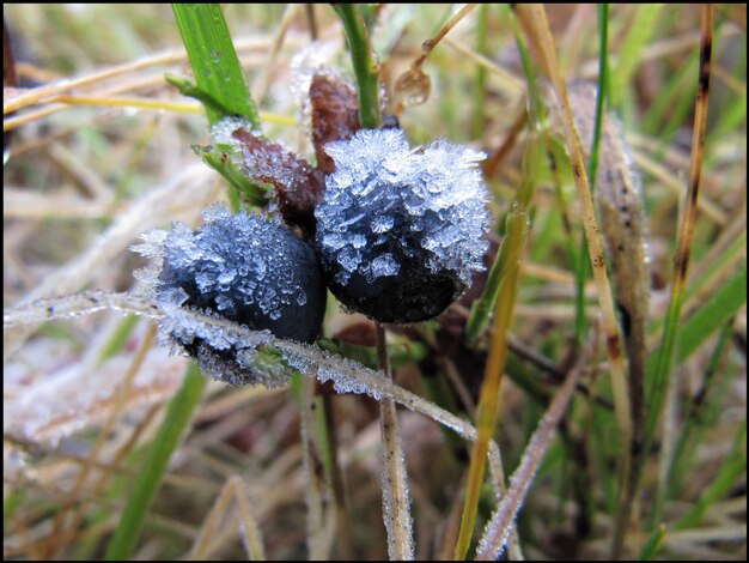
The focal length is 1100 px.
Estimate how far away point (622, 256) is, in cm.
6.9
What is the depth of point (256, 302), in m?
0.05
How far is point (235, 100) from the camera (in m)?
0.06
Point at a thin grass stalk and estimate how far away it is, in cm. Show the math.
Location: (594, 248)
Edges: (536, 4), (617, 550)
Size in pixels = √((617 - 536)² + (550 - 4)²) = 552 px
Physical size ≈ 3.1 cm
Distance from the camera = focal length × physical size / size in pixels = 1100 × 3.1 / 552 = 6.2 cm
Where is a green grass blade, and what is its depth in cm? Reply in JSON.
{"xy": [706, 319], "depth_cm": 7.4}
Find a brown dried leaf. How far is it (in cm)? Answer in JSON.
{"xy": [284, 177], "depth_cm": 5.4}
